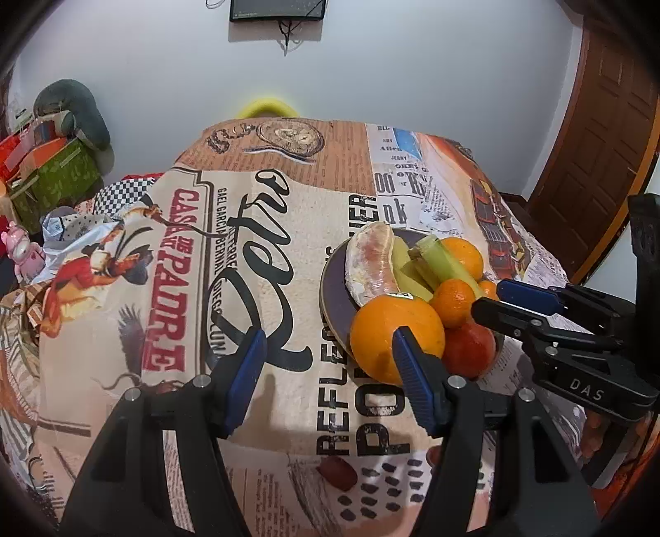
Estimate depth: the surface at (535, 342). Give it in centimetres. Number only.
9.5

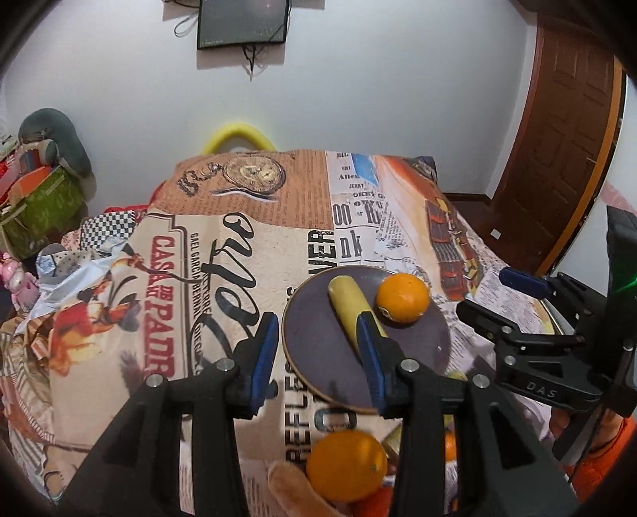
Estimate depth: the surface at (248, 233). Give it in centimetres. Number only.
34.9

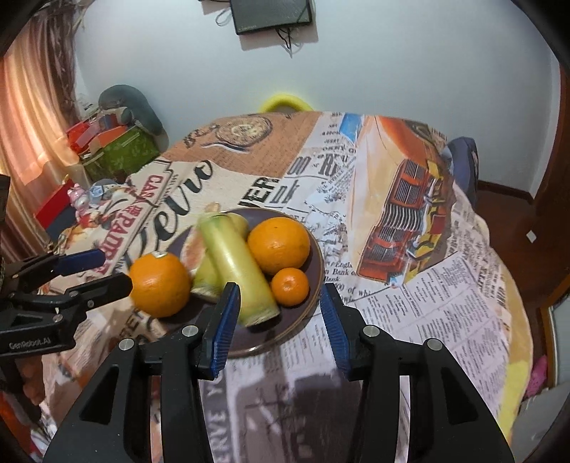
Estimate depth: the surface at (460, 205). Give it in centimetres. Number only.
26.9

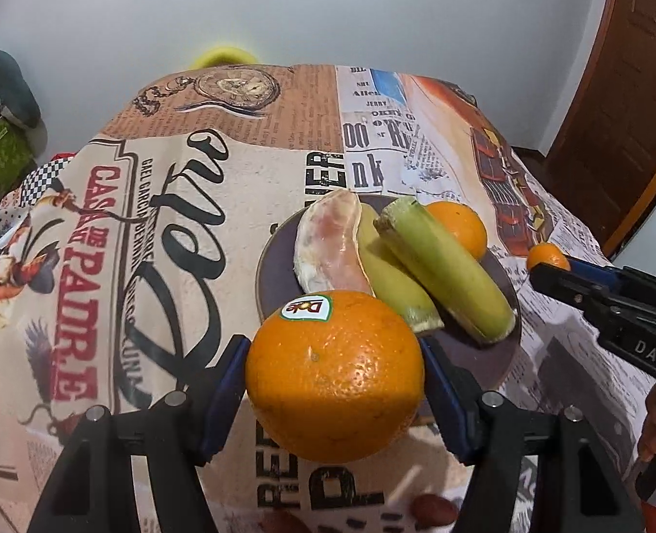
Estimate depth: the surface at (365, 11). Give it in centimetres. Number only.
85.5

